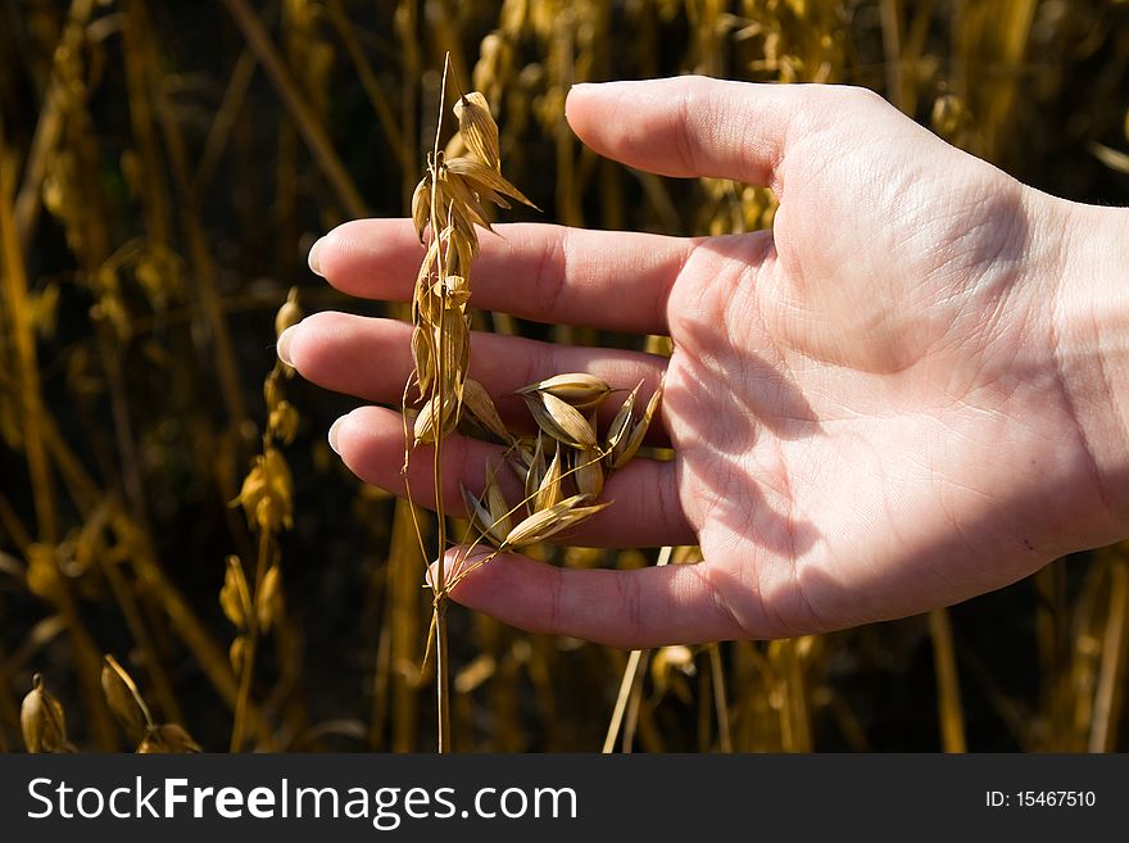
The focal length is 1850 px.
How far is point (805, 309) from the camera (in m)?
0.485
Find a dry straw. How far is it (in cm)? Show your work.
Position in the image: (456, 393)
Opposite edges: (445, 64), (445, 747)
Apparent size = 747 - 64 = 683 px
Physical size ≈ 15.5 cm
Depth = focal length × physical size / apparent size = 1850 × 15.5 / 683 = 42.0 cm
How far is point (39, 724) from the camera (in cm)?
41.1
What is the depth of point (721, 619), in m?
0.480
